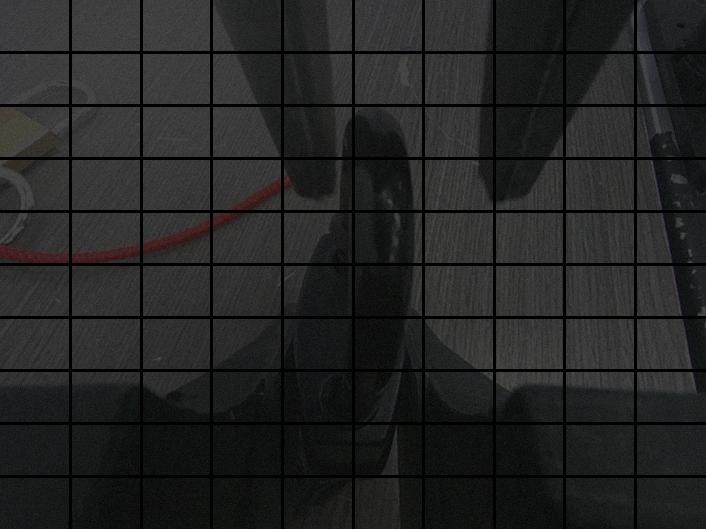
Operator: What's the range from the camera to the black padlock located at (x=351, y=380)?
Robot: Looks like 8.0 centimeters.
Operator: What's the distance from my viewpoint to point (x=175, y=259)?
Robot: I'd say 19.9 centimeters.
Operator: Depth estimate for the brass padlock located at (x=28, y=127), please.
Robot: It's about 22.2 centimeters away.
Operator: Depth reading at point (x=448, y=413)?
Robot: Roughly 6.5 centimeters.
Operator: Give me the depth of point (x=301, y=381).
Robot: Roughly 9.8 centimeters.
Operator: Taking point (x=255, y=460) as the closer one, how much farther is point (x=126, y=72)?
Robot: Point (x=126, y=72) sits 19.7 centimeters further back.
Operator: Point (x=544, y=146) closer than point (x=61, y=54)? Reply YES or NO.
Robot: YES
